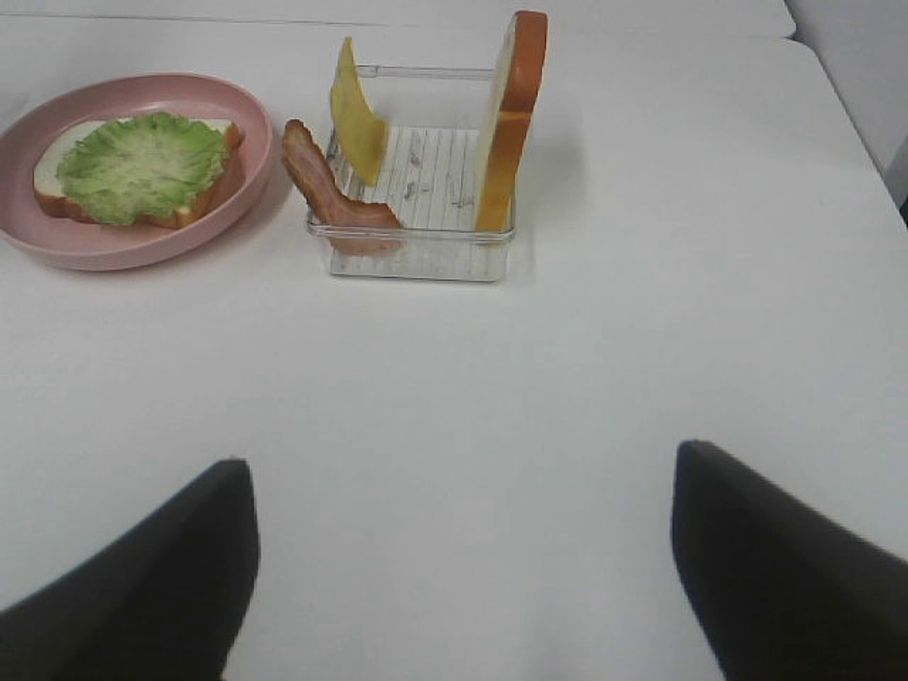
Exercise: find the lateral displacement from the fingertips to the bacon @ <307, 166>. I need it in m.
0.083 m left

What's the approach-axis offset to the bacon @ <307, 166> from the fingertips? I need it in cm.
34.2 cm

